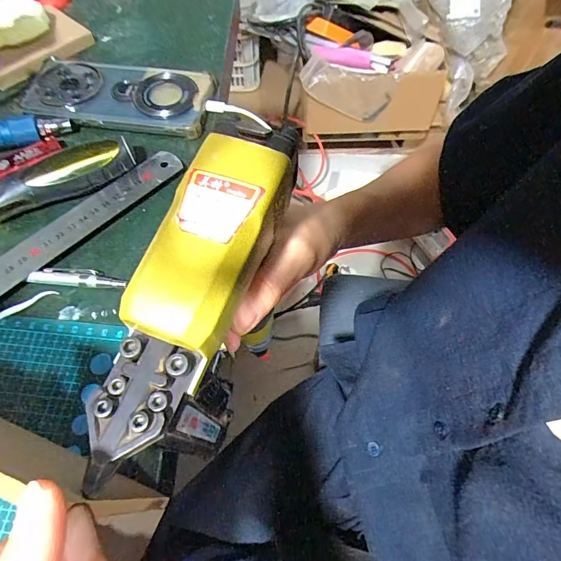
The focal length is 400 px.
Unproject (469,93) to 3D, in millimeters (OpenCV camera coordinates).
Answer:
(591, -585, 1234)

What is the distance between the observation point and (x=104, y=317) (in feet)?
0.886

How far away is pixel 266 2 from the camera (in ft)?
3.338

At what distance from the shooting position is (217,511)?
14.39 inches

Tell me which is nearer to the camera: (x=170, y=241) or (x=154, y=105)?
(x=170, y=241)

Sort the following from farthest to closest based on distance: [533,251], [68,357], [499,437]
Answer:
[68,357] → [533,251] → [499,437]

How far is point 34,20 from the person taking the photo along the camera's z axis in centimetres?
38.8

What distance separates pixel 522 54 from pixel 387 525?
1455 mm

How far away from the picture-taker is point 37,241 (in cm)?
28.7

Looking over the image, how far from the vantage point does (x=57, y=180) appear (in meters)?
0.297

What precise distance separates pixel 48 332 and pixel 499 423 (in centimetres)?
27.6

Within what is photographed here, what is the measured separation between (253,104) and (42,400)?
124.2 centimetres

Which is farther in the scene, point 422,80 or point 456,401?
point 422,80

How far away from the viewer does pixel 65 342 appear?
258 millimetres

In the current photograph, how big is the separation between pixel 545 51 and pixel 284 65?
31.11 inches

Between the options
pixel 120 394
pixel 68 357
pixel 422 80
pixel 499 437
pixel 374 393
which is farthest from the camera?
pixel 422 80

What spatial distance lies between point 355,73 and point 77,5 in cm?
69.4

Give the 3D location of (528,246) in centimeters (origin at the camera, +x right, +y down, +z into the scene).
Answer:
(14.6, -2.0, 23.2)

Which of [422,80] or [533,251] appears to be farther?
[422,80]

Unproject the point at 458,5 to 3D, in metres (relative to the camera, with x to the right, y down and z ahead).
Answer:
(0.469, -0.726, 1.042)

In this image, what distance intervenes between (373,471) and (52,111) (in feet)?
1.366

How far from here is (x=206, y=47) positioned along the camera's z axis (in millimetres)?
415

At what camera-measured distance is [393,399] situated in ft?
1.097
